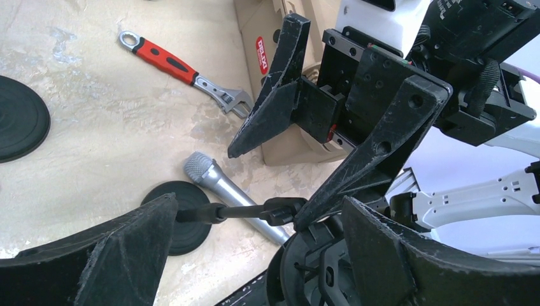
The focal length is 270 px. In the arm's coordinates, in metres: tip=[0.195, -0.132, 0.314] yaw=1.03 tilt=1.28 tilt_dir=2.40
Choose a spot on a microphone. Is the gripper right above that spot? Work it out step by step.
Microphone: pixel (203, 171)
Where the gripper would land: (145, 239)
Offset right in the picture: about 0.060 m
Offset up in the picture: about 0.100 m
Picture right, in the arm's axes = (cos(yaw), sin(yaw)) = (cos(1.03), sin(1.03)) = (0.515, 0.857)
Picture up, in the arm's axes = (-sin(yaw), cos(yaw)) = (-0.857, 0.515)
Move = offset right * picture right + offset up * picture up = 0.060 * (0.515, 0.857) + 0.100 * (-0.857, 0.515) = (-0.055, 0.103) m
New position = tip + move = (0.195, -0.132) + (-0.055, 0.103) = (0.140, -0.029) m
Distance to move = sqrt((-0.055)^2 + 0.103^2) = 0.117 m
Lined up (within 0.02 m)? 0.117 >= 0.02, so no
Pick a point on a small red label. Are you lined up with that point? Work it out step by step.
Small red label: pixel (261, 53)
Where the gripper would land: (145, 239)
Offset right in the picture: about 0.138 m
Offset up in the picture: about 0.345 m
Picture right, in the arm's axes = (cos(yaw), sin(yaw)) = (cos(1.03), sin(1.03)) = (0.515, 0.857)
Picture up, in the arm's axes = (-sin(yaw), cos(yaw)) = (-0.857, 0.515)
Move = offset right * picture right + offset up * picture up = 0.138 * (0.515, 0.857) + 0.345 * (-0.857, 0.515) = (-0.225, 0.296) m
New position = tip + move = (0.195, -0.132) + (-0.225, 0.296) = (-0.030, 0.164) m
Distance to move = sqrt((-0.225)^2 + 0.296^2) = 0.372 m
Lined up (within 0.02 m)? 0.372 >= 0.02, so no
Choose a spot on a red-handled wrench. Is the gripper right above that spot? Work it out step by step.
Red-handled wrench: pixel (235, 101)
Where the gripper would land: (145, 239)
Offset right in the picture: about 0.115 m
Offset up in the picture: about 0.258 m
Picture right, in the arm's axes = (cos(yaw), sin(yaw)) = (cos(1.03), sin(1.03)) = (0.515, 0.857)
Picture up, in the arm's axes = (-sin(yaw), cos(yaw)) = (-0.857, 0.515)
Move = offset right * picture right + offset up * picture up = 0.115 * (0.515, 0.857) + 0.258 * (-0.857, 0.515) = (-0.162, 0.231) m
New position = tip + move = (0.195, -0.132) + (-0.162, 0.231) = (0.033, 0.099) m
Distance to move = sqrt((-0.162)^2 + 0.231^2) = 0.282 m
Lined up (within 0.02 m)? 0.282 >= 0.02, so no
